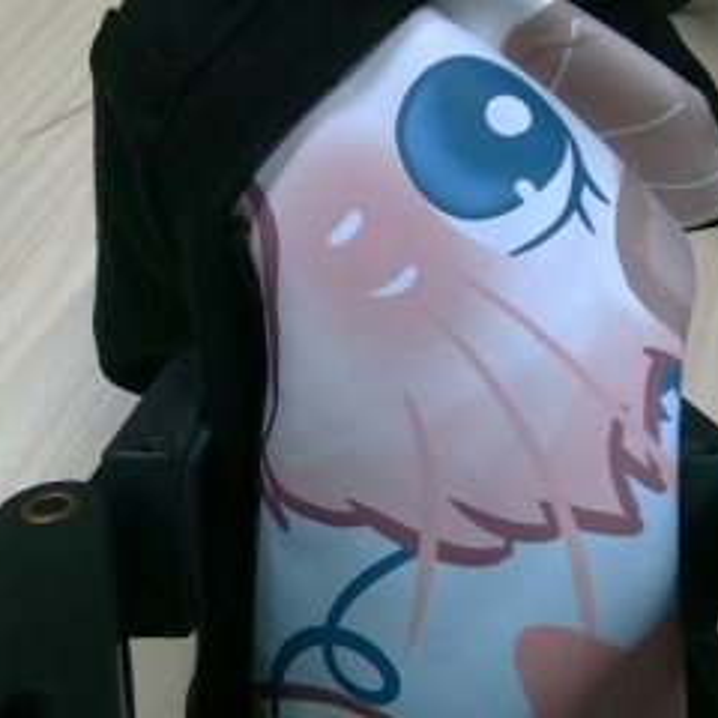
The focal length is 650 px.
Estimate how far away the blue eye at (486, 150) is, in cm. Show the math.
True size ≈ 2.0 cm
Edge pixels: (425, 76), (555, 233)
Apparent size = √((555 − 425)² + (233 − 76)²) = 204 px
Distance = focal length × true size / apparent size = 650 × 2.0 / 204 = 6.4 cm
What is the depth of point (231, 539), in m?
0.075
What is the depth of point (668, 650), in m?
0.061
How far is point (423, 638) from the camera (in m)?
0.056
